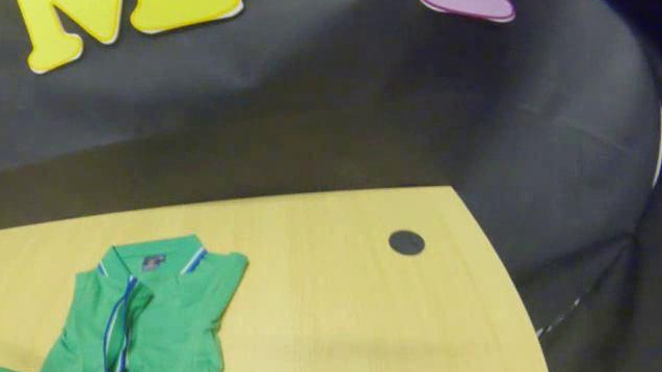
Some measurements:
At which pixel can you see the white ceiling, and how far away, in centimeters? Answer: Not in view.
